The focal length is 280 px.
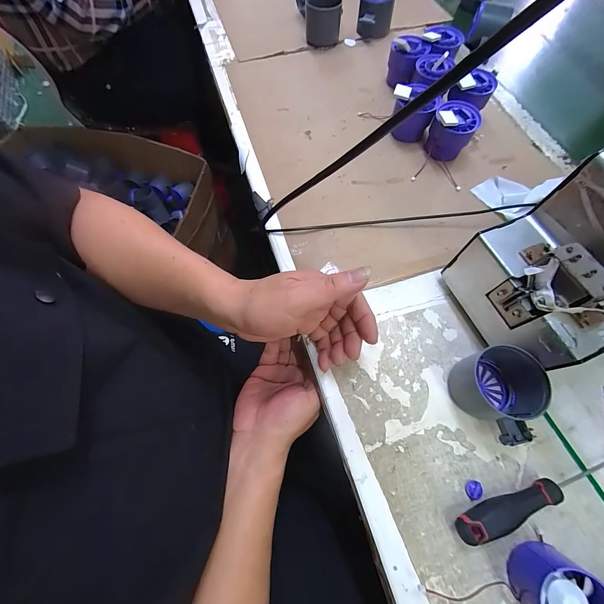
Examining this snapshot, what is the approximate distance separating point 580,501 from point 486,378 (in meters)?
0.116

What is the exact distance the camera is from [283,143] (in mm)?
406

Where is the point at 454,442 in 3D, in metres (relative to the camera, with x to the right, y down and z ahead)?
(0.139, 0.129, 0.260)

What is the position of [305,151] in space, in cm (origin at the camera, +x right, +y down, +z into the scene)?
(0.4, -21.3, 40.3)

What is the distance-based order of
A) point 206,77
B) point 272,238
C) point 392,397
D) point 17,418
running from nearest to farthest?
point 17,418 → point 392,397 → point 272,238 → point 206,77

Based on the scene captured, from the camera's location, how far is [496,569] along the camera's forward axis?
8.93 inches

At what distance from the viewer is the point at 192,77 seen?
74.2 cm

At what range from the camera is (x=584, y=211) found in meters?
0.222

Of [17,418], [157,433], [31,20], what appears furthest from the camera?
[31,20]

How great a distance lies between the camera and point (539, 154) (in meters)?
0.406

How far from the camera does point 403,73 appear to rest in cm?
42.4

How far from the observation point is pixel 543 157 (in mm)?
407

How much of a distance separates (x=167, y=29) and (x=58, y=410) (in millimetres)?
825

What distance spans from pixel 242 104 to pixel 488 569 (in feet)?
2.015

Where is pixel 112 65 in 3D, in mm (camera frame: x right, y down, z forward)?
(-441, -549, 661)

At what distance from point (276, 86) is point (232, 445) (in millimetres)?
517

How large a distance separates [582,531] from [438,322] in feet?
0.659

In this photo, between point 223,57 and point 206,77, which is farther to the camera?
point 206,77

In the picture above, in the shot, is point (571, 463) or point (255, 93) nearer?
point (571, 463)

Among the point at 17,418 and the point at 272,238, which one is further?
the point at 272,238

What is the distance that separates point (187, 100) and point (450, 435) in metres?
0.975

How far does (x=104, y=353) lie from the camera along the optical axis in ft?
0.747

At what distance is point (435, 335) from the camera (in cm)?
30.0
